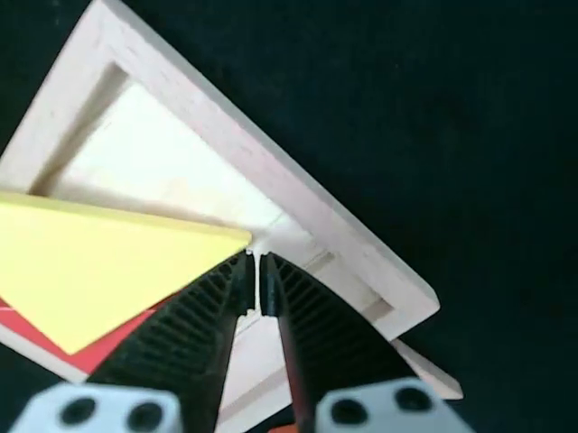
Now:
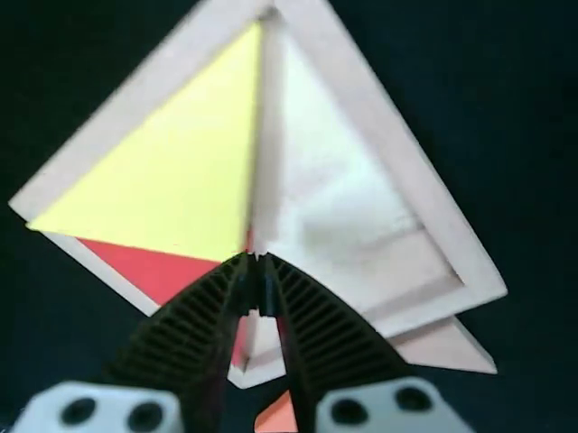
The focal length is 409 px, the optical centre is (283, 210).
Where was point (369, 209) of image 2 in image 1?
[280, 245]
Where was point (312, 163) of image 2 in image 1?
[208, 208]
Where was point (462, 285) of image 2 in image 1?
[392, 308]
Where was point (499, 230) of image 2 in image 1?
[417, 245]
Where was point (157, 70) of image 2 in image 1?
[26, 142]
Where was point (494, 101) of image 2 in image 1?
[367, 119]
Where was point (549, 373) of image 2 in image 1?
[523, 388]
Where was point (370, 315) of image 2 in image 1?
hidden
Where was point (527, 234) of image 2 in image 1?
[447, 245]
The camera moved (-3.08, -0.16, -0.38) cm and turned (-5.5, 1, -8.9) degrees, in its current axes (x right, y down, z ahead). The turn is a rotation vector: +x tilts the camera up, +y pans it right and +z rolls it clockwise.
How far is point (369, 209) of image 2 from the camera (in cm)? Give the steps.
Match in image 1: (280, 245)
Lens distortion: small
Corrected for the turn = (280, 245) rotated by (5.5, -1, 8.9) degrees = (271, 204)
Shift in x = 271 − 369 = -98 px
Pixels from centre = 271 − 283 = -12 px
Depth = (focal length × move right − pixels from centre × move ahead) / shift = (409 × (-3.08) − (-12) × (-0.38)) / (-98) = (-1259.72 − 4.56) / (-98) = -1264.28 / (-98) = 12.9 cm
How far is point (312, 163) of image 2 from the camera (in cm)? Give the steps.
Match in image 1: (208, 208)
Lens distortion: small
Corrected for the turn = (208, 208) rotated by (5.5, -1, 8.9) degrees = (204, 156)
Shift in x = 204 − 312 = -108 px
Pixels from centre = 204 − 283 = -79 px
Depth = (focal length × move right − pixels from centre × move ahead) / shift = (409 × (-3.08) − (-79) × (-0.38)) / (-108) = (-1259.72 − 30.02) / (-108) = -1289.74 / (-108) = 11.9 cm
